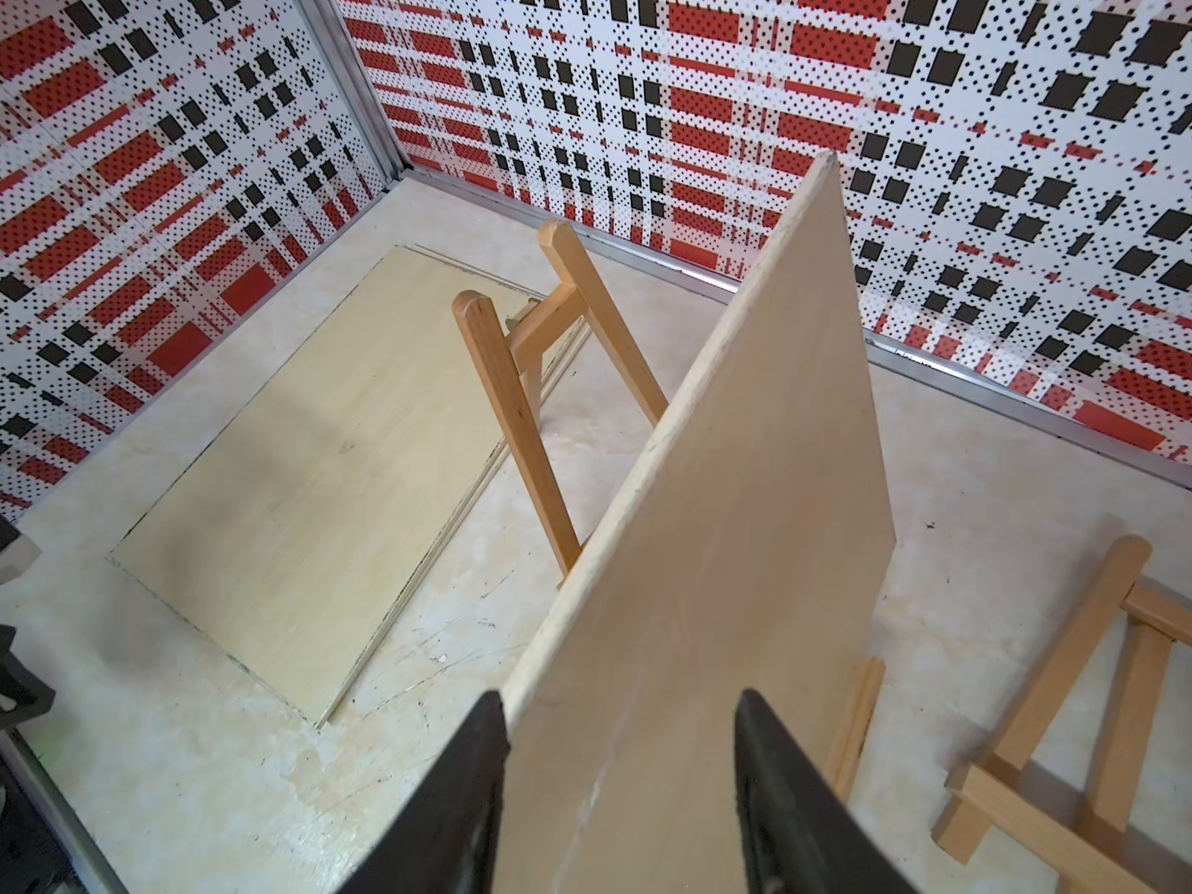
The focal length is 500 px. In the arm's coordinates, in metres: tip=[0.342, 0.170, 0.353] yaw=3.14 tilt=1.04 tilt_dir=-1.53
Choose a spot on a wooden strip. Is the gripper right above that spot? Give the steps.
Wooden strip: at (1035, 830)
Spot straight below the gripper: (628, 748)
Error right in the picture ~ 0.244 m
Error up in the picture ~ -0.030 m
Picture right, in the arm's axes = (cos(yaw), sin(yaw)) = (cos(3.14), sin(3.14)) = (-1.000, 0.002)
Picture up, in the arm's axes = (-sin(yaw), cos(yaw)) = (-0.002, -1.000)
Move = error right * picture right + error up * picture up = 0.244 * (-1.000, 0.002) + (-0.030) * (-0.002, -1.000) = (-0.244, 0.030) m
Goal = tip + move = (0.342, 0.170) + (-0.244, 0.030) = (0.098, 0.200) m
Length of the move = sqrt((-0.244)**2 + 0.030**2) = 0.246 m
Lined up (within 0.02 m)? 0.246 >= 0.02, so no
